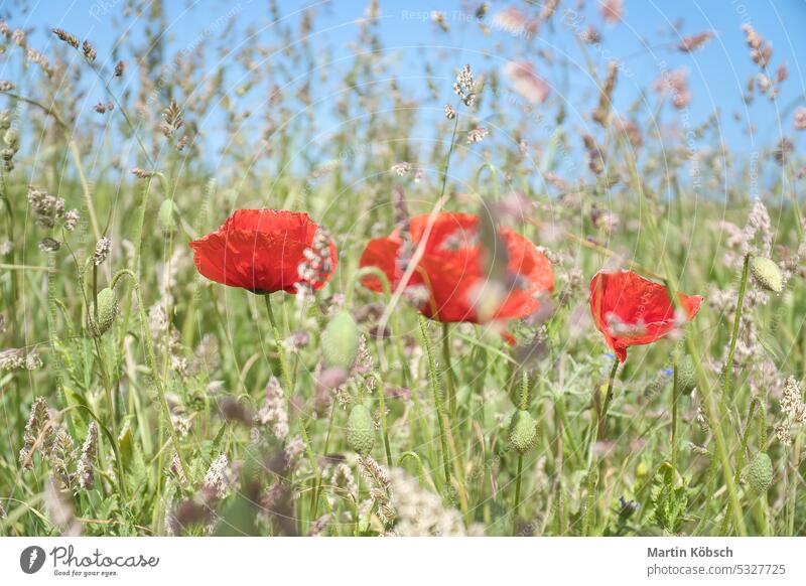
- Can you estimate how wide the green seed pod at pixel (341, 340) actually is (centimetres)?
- Around 1.3 centimetres
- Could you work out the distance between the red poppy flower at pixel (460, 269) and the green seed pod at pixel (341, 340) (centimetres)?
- Around 7.1 centimetres
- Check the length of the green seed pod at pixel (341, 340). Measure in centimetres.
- Around 1.9 centimetres
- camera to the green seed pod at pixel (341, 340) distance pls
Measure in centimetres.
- Around 42.6 centimetres
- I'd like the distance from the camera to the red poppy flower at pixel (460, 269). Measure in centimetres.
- Around 47.7 centimetres
